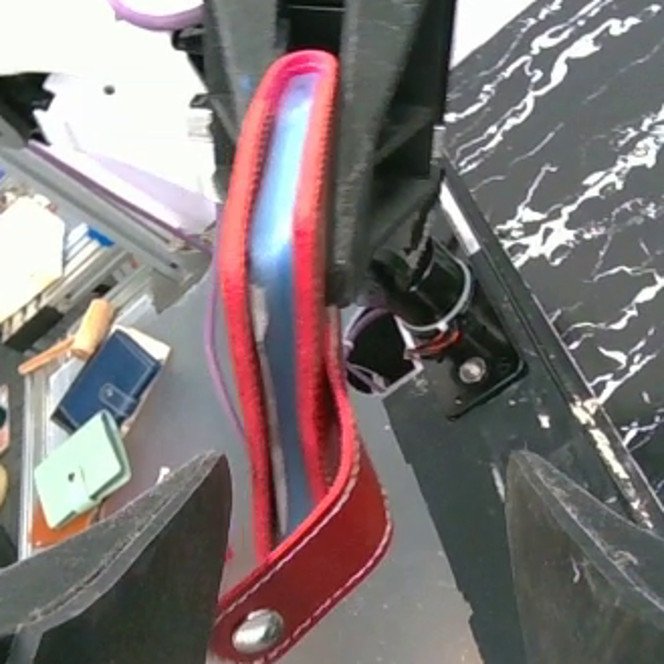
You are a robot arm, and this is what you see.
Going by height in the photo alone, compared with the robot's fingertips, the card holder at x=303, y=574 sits lower.
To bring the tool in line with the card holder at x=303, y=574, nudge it left.
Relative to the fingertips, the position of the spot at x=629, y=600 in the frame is lower.
